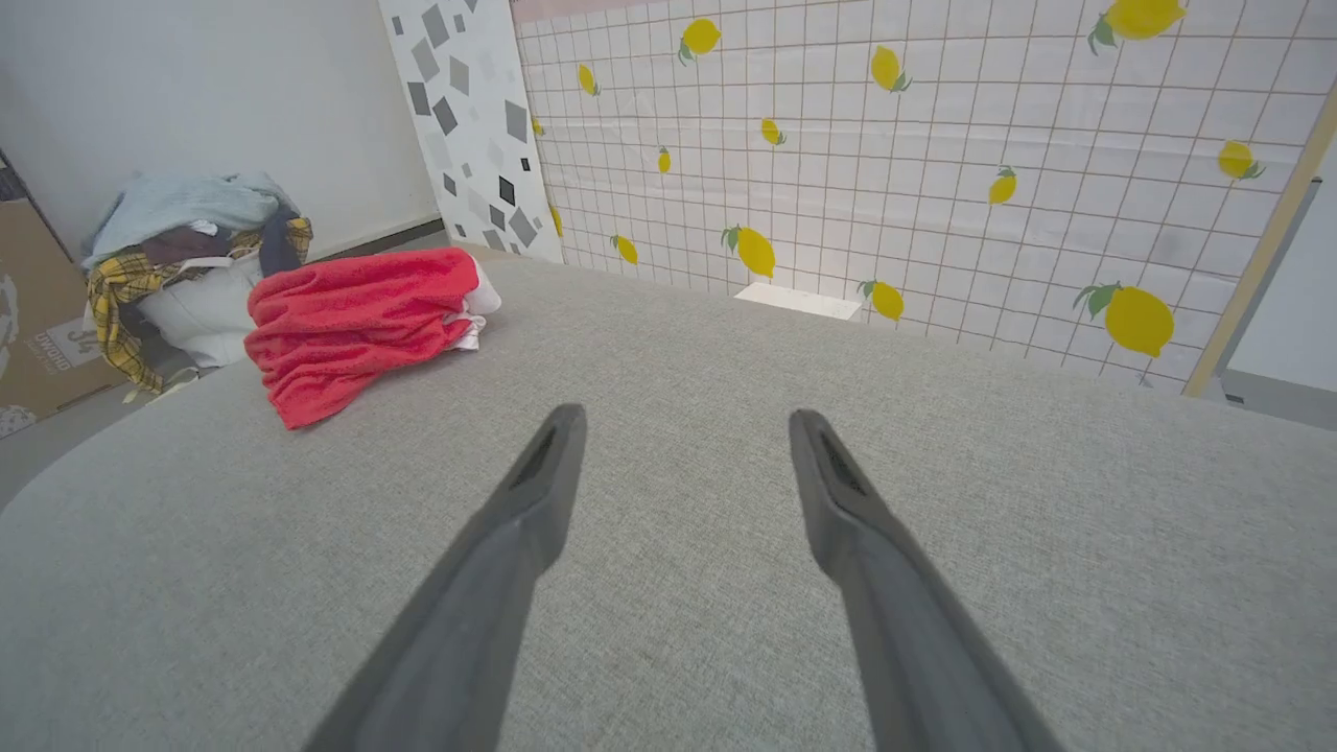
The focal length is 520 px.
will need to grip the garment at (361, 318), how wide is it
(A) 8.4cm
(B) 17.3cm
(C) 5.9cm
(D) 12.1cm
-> A
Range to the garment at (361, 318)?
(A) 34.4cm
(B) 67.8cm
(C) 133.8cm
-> A
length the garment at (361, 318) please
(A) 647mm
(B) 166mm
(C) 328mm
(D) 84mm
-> B
